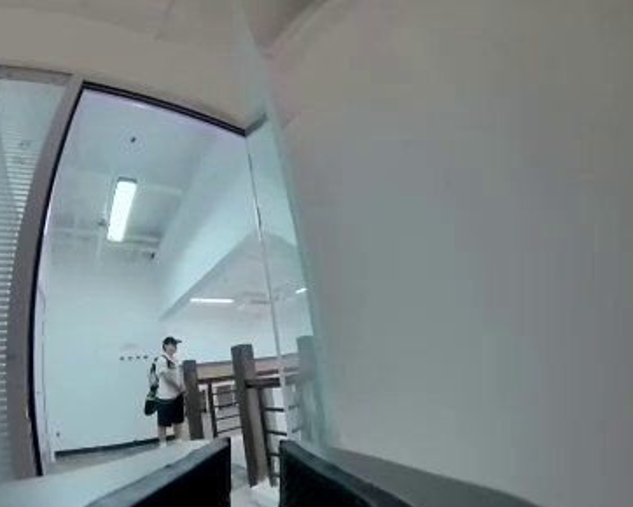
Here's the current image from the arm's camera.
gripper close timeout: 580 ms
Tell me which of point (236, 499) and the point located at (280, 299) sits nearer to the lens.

The point located at (280, 299).

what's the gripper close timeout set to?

580 ms

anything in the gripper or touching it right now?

No, the gripper doesn't appear to be holding or touching anything.

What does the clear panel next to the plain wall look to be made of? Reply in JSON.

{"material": "glass"}

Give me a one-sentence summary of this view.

A tilted wrist-camera view looks past a plain wall and through a glass-paned opening into a white room, where a person in a cap, light top and dark shorts stands near a railing.

